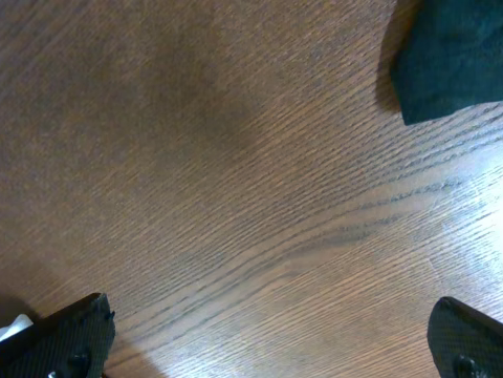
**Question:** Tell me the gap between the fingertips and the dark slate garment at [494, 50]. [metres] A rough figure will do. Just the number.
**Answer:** 0.14

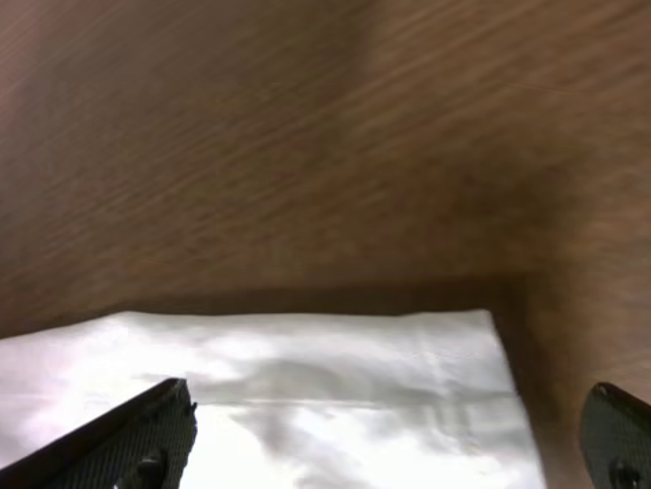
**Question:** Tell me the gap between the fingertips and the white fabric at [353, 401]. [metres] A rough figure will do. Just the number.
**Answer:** 0.04

